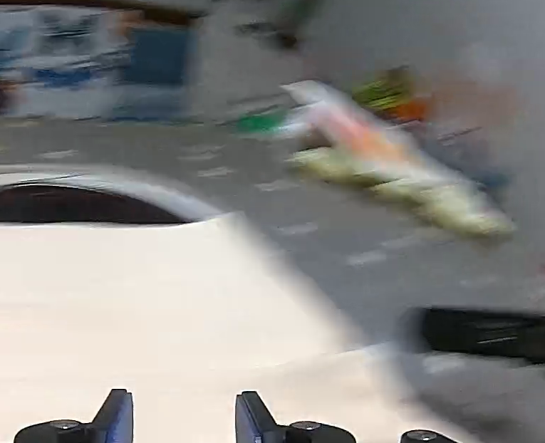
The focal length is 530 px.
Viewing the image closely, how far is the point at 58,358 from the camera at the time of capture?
24.0cm

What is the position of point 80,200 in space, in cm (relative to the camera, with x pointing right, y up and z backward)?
(-16.3, 2.0, -42.9)

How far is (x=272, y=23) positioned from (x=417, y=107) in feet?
3.514

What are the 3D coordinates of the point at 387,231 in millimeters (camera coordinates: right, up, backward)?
(127, -9, -576)

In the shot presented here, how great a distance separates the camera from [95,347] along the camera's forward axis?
10.14 inches

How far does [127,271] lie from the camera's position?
1.110ft

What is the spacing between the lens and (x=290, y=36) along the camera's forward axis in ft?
8.743

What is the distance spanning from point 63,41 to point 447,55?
1.469 m

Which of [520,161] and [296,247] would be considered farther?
[520,161]

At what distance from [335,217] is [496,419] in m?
0.298

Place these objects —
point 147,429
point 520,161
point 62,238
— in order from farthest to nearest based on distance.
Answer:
point 520,161 > point 62,238 > point 147,429

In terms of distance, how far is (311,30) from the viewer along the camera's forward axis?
2.591m

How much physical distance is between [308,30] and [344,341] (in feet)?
8.216

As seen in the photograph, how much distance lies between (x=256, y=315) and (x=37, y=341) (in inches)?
5.58

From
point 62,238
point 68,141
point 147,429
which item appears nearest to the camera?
point 147,429

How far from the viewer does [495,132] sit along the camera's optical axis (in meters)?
1.836

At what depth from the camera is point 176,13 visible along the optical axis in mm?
2087

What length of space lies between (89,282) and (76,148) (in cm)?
27.8

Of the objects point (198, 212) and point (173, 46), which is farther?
point (173, 46)

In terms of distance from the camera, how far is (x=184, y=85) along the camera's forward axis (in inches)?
80.84

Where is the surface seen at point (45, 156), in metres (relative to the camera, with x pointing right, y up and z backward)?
(-0.228, 0.070, -0.502)

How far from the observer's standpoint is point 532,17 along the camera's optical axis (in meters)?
1.676

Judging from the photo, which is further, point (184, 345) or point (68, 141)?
point (68, 141)
